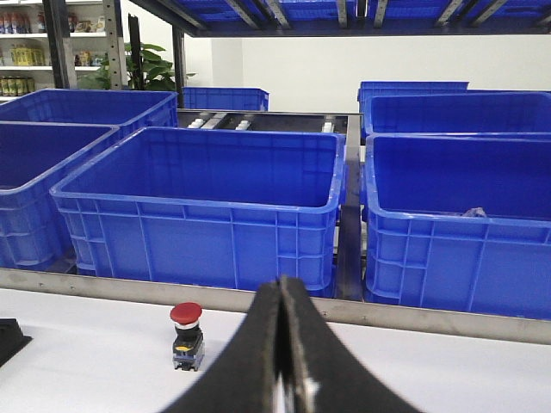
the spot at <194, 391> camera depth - 6.7 centimeters.
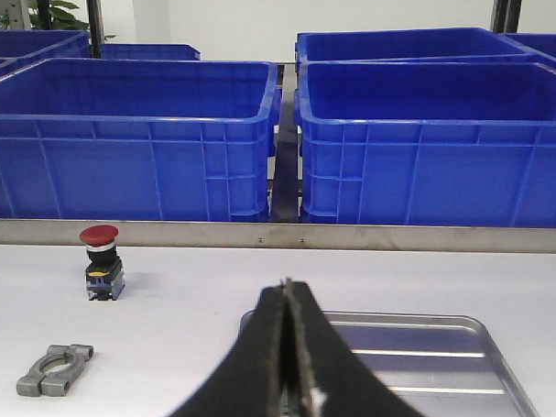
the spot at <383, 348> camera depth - 41.8 centimeters.
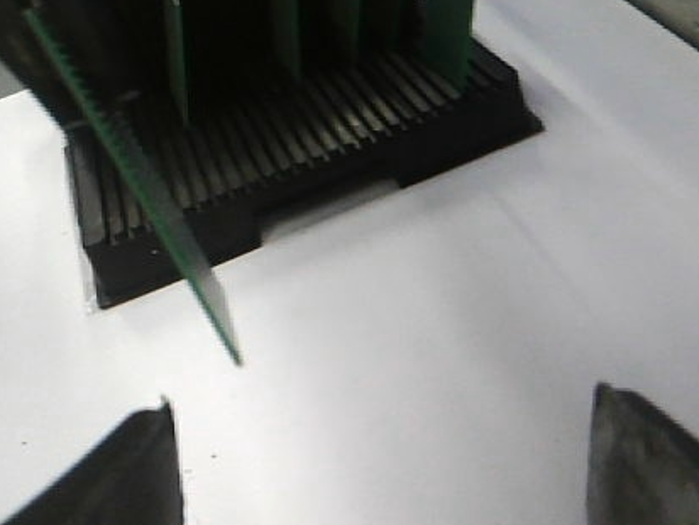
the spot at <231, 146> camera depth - 47.1 centimeters.
